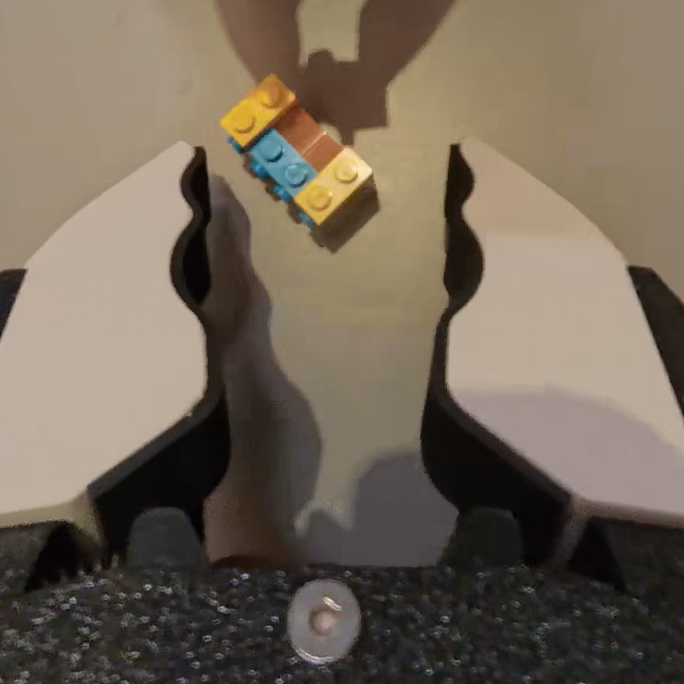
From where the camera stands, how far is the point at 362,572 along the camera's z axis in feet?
0.194

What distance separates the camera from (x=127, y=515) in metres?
0.072

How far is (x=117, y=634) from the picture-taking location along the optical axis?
0.056m

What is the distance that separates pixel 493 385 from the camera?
7.7 centimetres

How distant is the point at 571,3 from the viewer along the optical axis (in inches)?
5.47

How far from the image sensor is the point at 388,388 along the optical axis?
0.485 ft

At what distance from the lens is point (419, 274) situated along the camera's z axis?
0.146m

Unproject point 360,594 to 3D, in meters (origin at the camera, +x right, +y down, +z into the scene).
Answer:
(0.001, 0.019, 0.058)

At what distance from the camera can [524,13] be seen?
0.459 feet

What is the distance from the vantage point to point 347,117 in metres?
0.145
